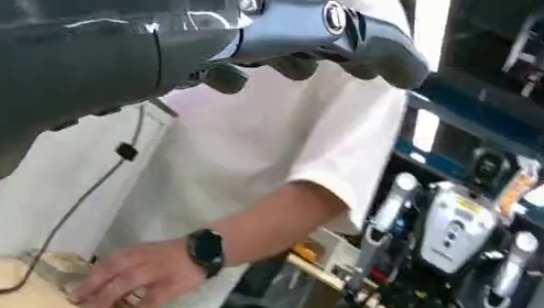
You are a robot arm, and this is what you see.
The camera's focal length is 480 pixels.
the surface at (x=124, y=139) vs the surface at (x=199, y=200) nearer - The surface at (x=124, y=139).
measured depth of the surface at (x=137, y=275) - 559 mm.
the person at (x=272, y=132) depth estimate - 765 mm.
the surface at (x=170, y=198) depth estimate - 805 mm.
depth of the surface at (x=243, y=135) - 776 mm.
range to the surface at (x=217, y=140) - 785 mm.
Euclidean the surface at (x=503, y=293)–the person at (x=272, y=132) - 1644 mm.
